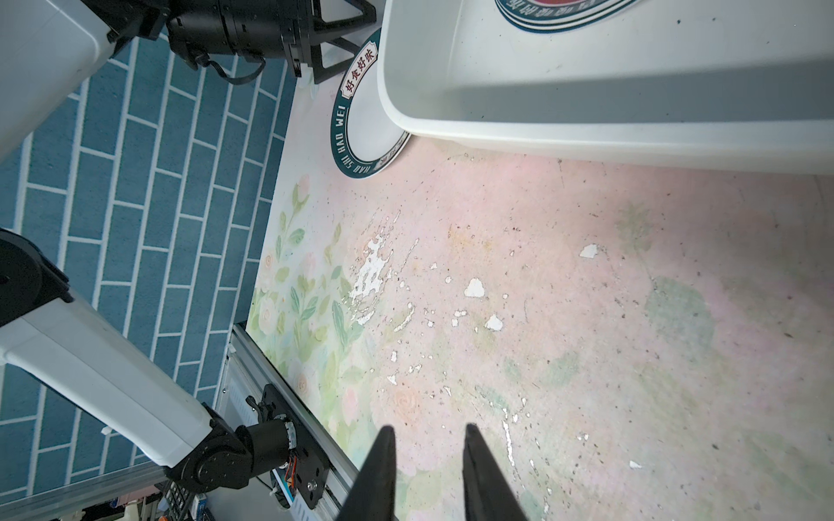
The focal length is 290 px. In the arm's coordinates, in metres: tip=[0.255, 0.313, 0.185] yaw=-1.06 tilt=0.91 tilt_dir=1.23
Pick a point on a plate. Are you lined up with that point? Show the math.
Plate: pixel (366, 138)
Where the gripper would land if lowered vertically: (566, 370)
Error right in the picture ≈ -0.226 m
Error up in the picture ≈ 0.267 m
Picture right, in the arm's axes = (cos(yaw), sin(yaw)) = (cos(-1.06), sin(-1.06)) = (0.489, -0.872)
Picture up, in the arm's axes = (-sin(yaw), cos(yaw)) = (0.872, 0.489)
Move = error right × picture right + error up × picture up = -0.226 × (0.489, -0.872) + 0.267 × (0.872, 0.489) = (0.122, 0.328) m
New position = tip + move = (0.255, 0.313) + (0.122, 0.328) = (0.377, 0.641) m
Length of the move = √(0.122² + 0.328²) = 0.350 m
Lined up (within 0.02 m)? 0.350 ≥ 0.02, so no
